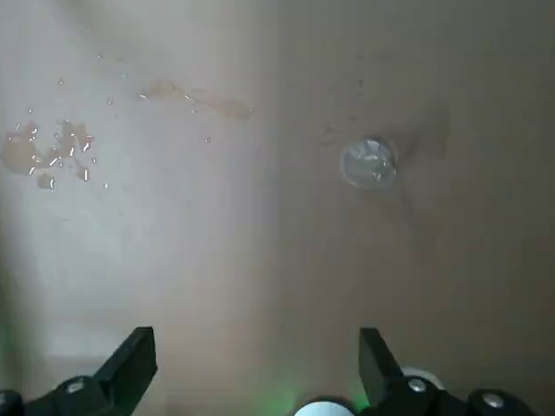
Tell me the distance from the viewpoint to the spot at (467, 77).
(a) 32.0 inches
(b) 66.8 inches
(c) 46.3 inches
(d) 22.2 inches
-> d
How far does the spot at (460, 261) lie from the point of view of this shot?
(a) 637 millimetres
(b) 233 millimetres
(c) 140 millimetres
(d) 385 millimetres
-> a
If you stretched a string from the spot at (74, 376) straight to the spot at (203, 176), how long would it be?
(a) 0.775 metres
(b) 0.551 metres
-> b
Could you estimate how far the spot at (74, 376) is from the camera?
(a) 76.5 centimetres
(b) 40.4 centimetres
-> a
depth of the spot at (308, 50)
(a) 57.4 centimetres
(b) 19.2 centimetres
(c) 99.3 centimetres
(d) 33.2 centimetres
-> a
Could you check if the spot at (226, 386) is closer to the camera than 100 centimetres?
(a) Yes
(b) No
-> a
